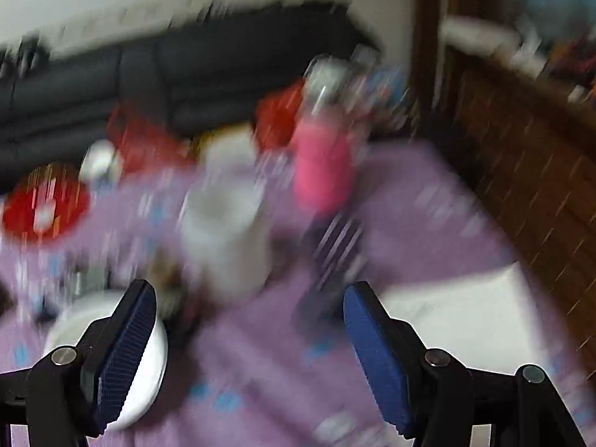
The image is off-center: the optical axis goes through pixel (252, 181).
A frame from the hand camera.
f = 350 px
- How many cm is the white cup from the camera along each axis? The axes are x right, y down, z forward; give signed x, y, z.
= (-2.4, 2.7, 34.5)
